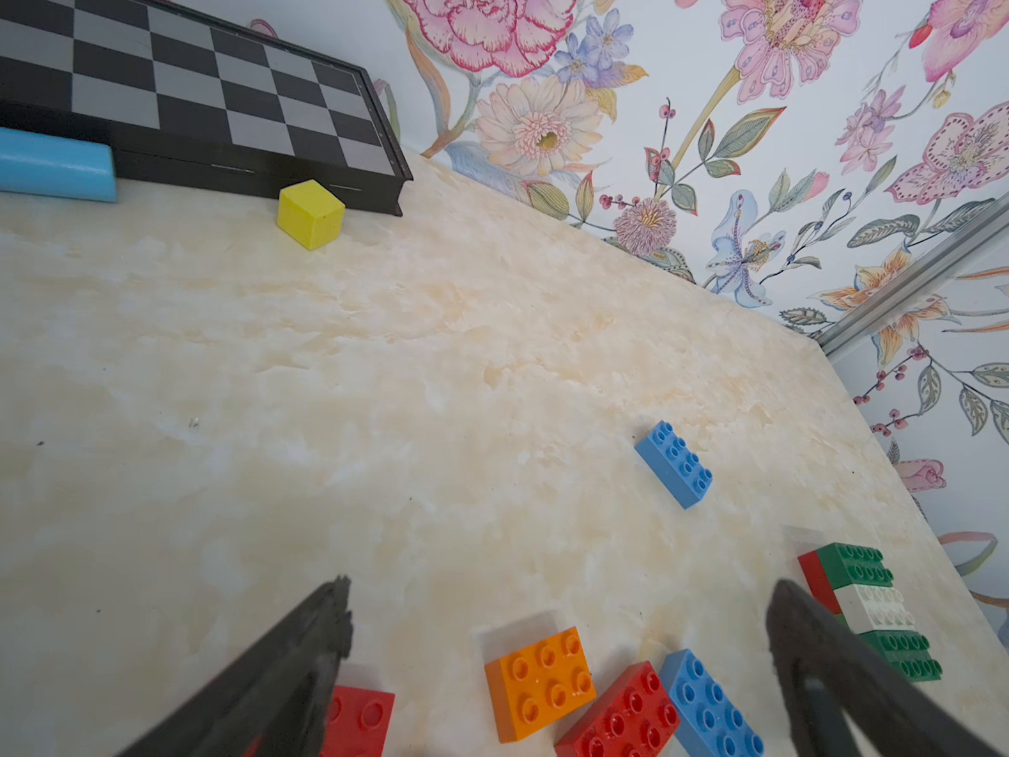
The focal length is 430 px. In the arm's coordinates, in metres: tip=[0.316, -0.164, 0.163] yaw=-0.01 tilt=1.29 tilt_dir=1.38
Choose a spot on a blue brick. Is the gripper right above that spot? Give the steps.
Blue brick: at (662, 449)
Spot straight below the gripper: (397, 702)
Gap right in the image ≈ 0.172 m
Gap up in the image ≈ 0.169 m
Image right, in the arm's axes = (cos(yaw), sin(yaw)) = (cos(-0.01), sin(-0.01)) = (1.000, -0.010)
Image up, in the arm's axes = (-sin(yaw), cos(yaw)) = (0.010, 1.000)
Move = gap right * image right + gap up * image up = 0.172 * (1.000, -0.010) + 0.169 * (0.010, 1.000) = (0.174, 0.167) m
Goal = tip + move = (0.316, -0.164) + (0.174, 0.167) = (0.490, 0.003) m
Length of the move = sqrt(0.174^2 + 0.167^2) = 0.241 m
Lined up (within 0.02 m)? 0.241 >= 0.02, so no
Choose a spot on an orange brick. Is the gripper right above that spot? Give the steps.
Orange brick: at (542, 686)
Spot straight below the gripper: (397, 702)
Gap right in the image ≈ 0.068 m
Gap up in the image ≈ 0.010 m
Image right, in the arm's axes = (cos(yaw), sin(yaw)) = (cos(-0.01), sin(-0.01)) = (1.000, -0.010)
Image up, in the arm's axes = (-sin(yaw), cos(yaw)) = (0.010, 1.000)
Move = gap right * image right + gap up * image up = 0.068 * (1.000, -0.010) + 0.010 * (0.010, 1.000) = (0.068, 0.009) m
Goal = tip + move = (0.316, -0.164) + (0.068, 0.009) = (0.384, -0.155) m
Length of the move = sqrt(0.068^2 + 0.009^2) = 0.069 m
Lined up (within 0.02 m)? 0.069 >= 0.02, so no
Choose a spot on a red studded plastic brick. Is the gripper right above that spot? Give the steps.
Red studded plastic brick: at (627, 726)
Spot straight below the gripper: (397, 702)
Gap right in the image ≈ 0.117 m
Gap up in the image ≈ -0.003 m
Image right, in the arm's axes = (cos(yaw), sin(yaw)) = (cos(-0.01), sin(-0.01)) = (1.000, -0.010)
Image up, in the arm's axes = (-sin(yaw), cos(yaw)) = (0.010, 1.000)
Move = gap right * image right + gap up * image up = 0.117 * (1.000, -0.010) + (-0.003) * (0.010, 1.000) = (0.117, -0.004) m
Goal = tip + move = (0.316, -0.164) + (0.117, -0.004) = (0.433, -0.168) m
Length of the move = sqrt(0.117^2 + (-0.004)^2) = 0.117 m
Lined up (within 0.02 m)? 0.117 >= 0.02, so no
